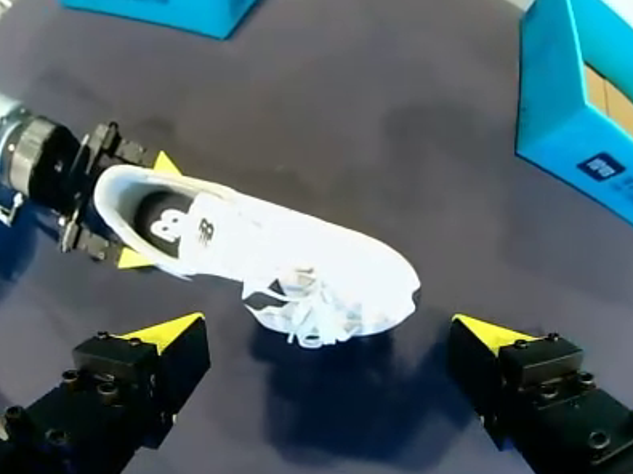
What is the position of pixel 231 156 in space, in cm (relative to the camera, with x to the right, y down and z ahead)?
(-9.2, -8.6, 34.7)

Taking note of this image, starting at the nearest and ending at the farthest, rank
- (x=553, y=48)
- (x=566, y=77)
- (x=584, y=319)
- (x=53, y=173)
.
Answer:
(x=53, y=173) → (x=566, y=77) → (x=553, y=48) → (x=584, y=319)

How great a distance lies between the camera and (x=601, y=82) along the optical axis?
417 millimetres

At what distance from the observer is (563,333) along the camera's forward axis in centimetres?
34.9

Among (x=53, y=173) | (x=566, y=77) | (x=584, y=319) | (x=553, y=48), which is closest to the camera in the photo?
(x=53, y=173)

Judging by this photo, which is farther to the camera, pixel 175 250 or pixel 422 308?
pixel 422 308

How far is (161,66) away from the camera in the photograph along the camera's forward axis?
35.7 cm

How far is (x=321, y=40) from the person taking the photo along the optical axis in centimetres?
37.9

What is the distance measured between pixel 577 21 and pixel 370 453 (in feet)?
2.338

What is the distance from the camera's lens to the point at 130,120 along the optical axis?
1.127ft

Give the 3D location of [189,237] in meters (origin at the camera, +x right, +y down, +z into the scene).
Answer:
(-0.091, 0.002, 0.231)

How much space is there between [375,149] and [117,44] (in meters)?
0.389

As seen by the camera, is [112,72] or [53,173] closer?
[53,173]

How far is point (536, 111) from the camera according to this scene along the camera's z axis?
1.127 feet

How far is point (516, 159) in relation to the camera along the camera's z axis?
1.239 ft

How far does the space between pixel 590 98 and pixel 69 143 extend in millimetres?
733

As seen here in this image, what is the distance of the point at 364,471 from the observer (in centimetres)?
30.8

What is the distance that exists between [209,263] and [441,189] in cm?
26.2

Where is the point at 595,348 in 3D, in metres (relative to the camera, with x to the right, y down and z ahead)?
(0.402, 0.180, 0.349)

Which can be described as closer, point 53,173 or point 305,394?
point 53,173

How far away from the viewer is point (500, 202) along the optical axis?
366 millimetres

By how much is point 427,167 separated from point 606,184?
0.276 metres

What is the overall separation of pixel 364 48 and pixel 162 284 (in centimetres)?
37.1
